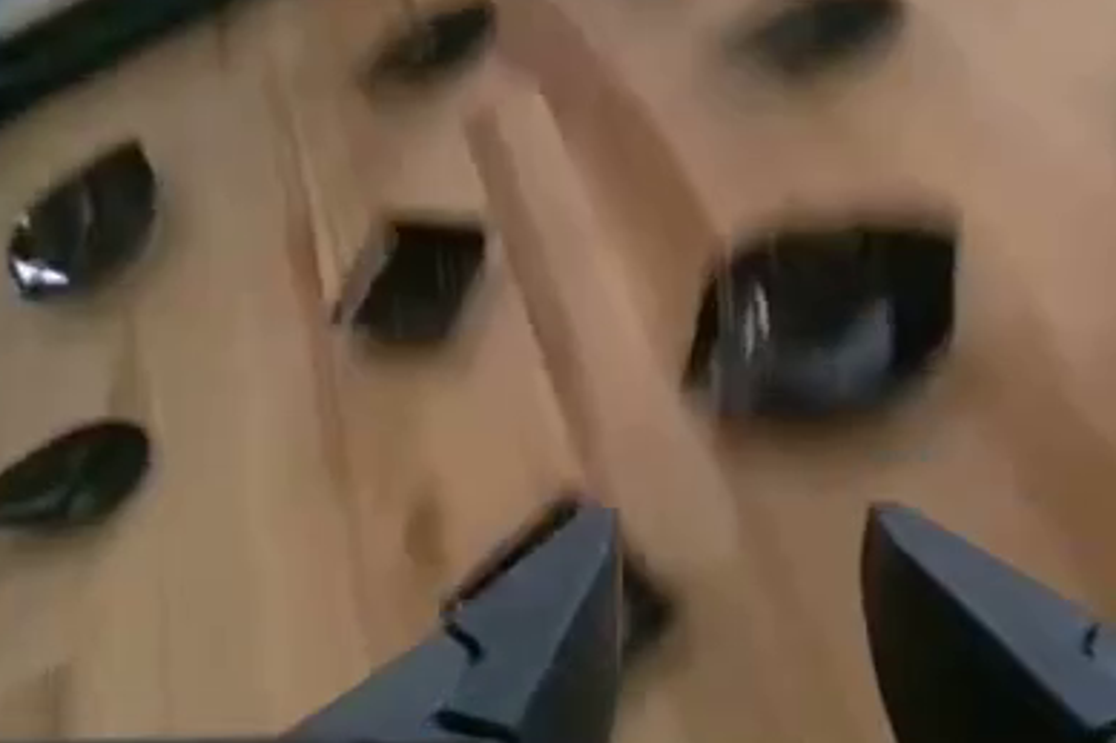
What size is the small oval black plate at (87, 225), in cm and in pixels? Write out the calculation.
Actual size ≈ 9.0 cm
Opposite edges: (16, 281), (153, 178)
Size in the image = √((153 − 16)² + (281 − 178)²) = 171 px
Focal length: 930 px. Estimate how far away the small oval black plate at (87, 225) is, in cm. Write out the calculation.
Distance = focal length × actual size ÷ size in the image = 930 × 9.0 ÷ 171 = 48.9 cm
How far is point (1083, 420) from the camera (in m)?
0.302
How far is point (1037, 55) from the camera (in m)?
0.387
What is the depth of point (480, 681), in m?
0.064
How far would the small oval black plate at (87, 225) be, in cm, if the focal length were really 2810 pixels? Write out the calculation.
Distance = focal length × actual size ÷ size in the image = 2810 × 9.0 ÷ 171 = 147.9 cm
